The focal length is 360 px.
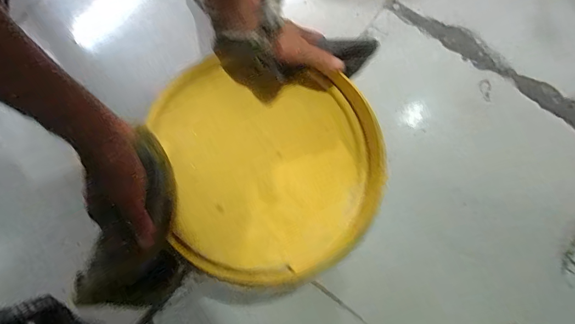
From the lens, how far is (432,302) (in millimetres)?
714

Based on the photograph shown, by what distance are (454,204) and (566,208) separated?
0.22 m

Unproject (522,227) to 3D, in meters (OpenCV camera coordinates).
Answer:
(0.480, 0.134, 0.729)

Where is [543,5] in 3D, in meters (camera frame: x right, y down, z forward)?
(0.604, -0.370, 0.843)

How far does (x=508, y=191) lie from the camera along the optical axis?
0.75m

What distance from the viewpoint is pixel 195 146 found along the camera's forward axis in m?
0.43

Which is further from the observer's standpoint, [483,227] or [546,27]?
[546,27]

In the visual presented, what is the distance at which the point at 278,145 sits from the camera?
0.46 m

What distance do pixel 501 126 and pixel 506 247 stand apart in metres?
0.25

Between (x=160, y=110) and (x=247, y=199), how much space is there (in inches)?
5.81

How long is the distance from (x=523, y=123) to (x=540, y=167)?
98 millimetres

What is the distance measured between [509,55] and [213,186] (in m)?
0.73

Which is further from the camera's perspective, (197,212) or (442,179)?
(442,179)

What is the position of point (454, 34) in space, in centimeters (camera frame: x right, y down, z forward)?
(37.0, -28.1, 79.0)

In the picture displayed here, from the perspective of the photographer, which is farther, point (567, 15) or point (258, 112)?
point (567, 15)

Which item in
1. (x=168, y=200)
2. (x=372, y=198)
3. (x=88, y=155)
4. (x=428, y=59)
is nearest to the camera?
(x=88, y=155)

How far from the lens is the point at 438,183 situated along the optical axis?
77.1 centimetres

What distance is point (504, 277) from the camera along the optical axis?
2.324 feet

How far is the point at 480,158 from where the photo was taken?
0.76 m

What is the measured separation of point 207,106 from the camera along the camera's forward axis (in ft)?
1.44

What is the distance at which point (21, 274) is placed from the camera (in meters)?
0.65

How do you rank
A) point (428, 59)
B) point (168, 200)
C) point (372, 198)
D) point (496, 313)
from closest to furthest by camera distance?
point (168, 200) < point (372, 198) < point (496, 313) < point (428, 59)

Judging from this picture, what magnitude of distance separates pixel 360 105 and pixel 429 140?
0.41m
